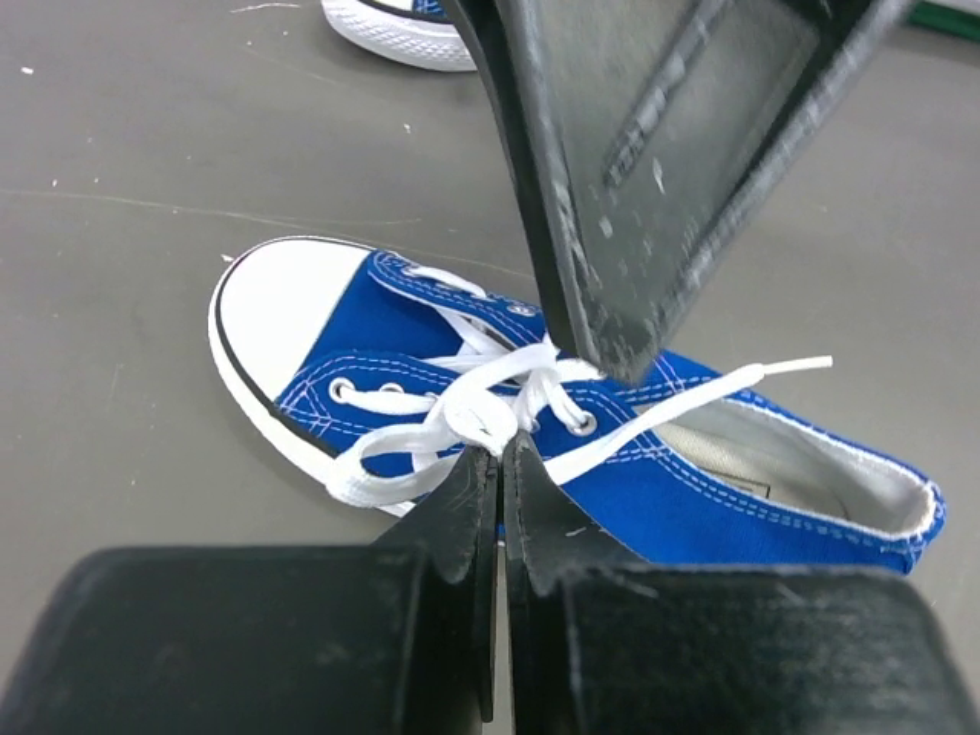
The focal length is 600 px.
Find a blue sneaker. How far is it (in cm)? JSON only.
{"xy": [372, 363], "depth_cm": 21.1}
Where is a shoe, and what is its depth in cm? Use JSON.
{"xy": [409, 31], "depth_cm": 31.0}
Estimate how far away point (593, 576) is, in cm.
3.3
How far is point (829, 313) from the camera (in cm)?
26.6
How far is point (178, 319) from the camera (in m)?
0.267
